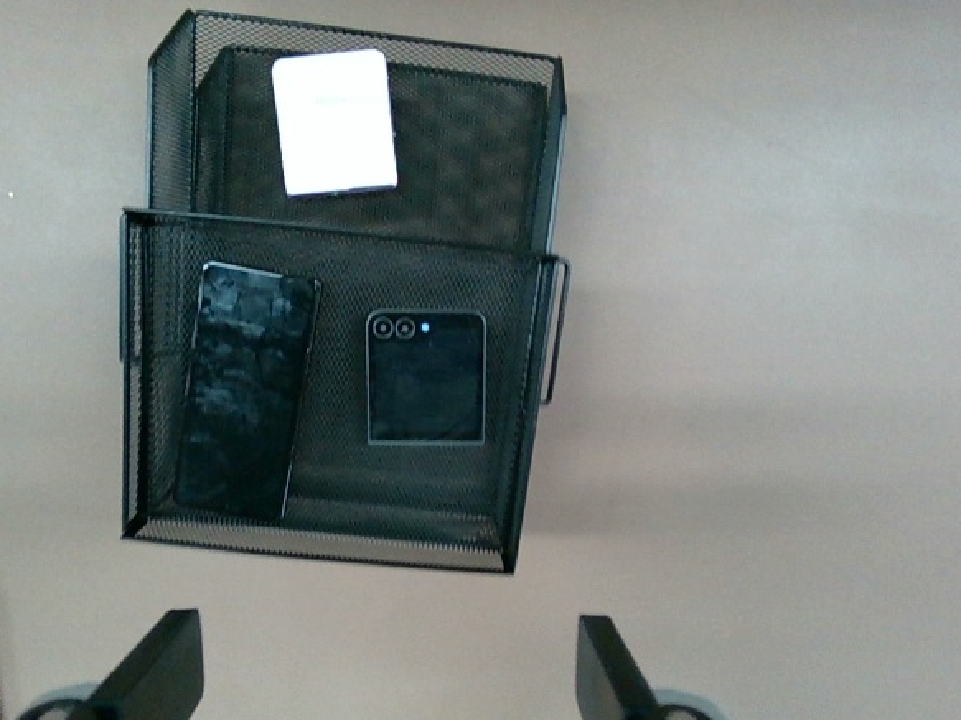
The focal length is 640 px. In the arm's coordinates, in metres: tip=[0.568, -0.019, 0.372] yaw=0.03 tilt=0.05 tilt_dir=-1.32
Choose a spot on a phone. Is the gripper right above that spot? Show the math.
Phone: at (256, 317)
Going straight down, the gripper lands at: (412, 433)
Offset right in the image ~ -0.091 m
Offset up in the image ~ 0.073 m
Image right, in the arm's axes = (cos(yaw), sin(yaw)) = (cos(0.03), sin(0.03)) = (1.000, 0.030)
Image up, in the arm's axes = (-sin(yaw), cos(yaw)) = (-0.030, 1.000)
Move = offset right * image right + offset up * image up = -0.091 * (1.000, 0.030) + 0.073 * (-0.030, 1.000) = (-0.093, 0.070) m
New position = tip + move = (0.568, -0.019) + (-0.093, 0.070) = (0.475, 0.051) m
Distance to move = sqrt((-0.093)**2 + 0.070**2) = 0.116 m
Lined up (within 0.02 m)? 0.116 >= 0.02, so no
